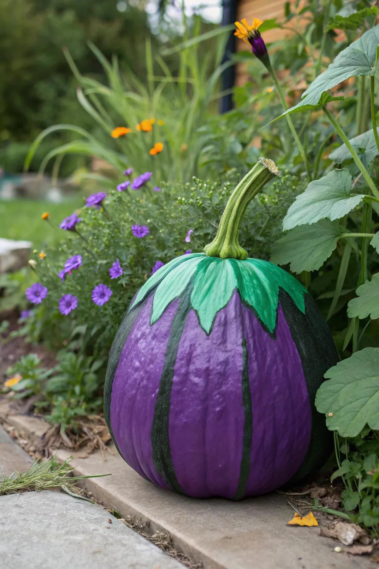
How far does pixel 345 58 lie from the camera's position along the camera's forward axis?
1.46 metres

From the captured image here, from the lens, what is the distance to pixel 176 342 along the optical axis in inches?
57.5

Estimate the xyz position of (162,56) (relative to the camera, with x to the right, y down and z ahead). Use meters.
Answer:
(-0.88, -7.44, 18.06)

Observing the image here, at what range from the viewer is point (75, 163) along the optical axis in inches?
582

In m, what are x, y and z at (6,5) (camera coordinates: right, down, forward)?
(-6.07, -9.26, 18.36)

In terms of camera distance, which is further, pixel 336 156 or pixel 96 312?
pixel 96 312

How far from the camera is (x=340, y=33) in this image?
293 cm

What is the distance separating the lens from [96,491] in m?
1.67

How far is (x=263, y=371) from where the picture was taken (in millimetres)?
1420

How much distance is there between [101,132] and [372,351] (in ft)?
32.5

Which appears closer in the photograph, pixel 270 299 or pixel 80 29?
pixel 270 299

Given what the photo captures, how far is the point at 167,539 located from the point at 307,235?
946mm

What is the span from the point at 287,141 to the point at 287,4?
0.58m

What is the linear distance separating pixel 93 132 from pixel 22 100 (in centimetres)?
659

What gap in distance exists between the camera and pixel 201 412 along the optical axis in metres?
1.41

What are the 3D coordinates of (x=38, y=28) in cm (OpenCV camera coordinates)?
(-549, -931, 2011)

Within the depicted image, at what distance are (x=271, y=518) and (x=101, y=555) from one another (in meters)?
0.44

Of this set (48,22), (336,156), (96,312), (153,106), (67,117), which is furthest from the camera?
(48,22)

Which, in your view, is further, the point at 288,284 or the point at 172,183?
the point at 172,183

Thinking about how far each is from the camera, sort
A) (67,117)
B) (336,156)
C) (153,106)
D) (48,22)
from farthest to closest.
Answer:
1. (48,22)
2. (67,117)
3. (153,106)
4. (336,156)

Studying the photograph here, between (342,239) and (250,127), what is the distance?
3.44 ft

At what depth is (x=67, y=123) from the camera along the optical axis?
1711 cm

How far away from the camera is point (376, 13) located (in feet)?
5.73
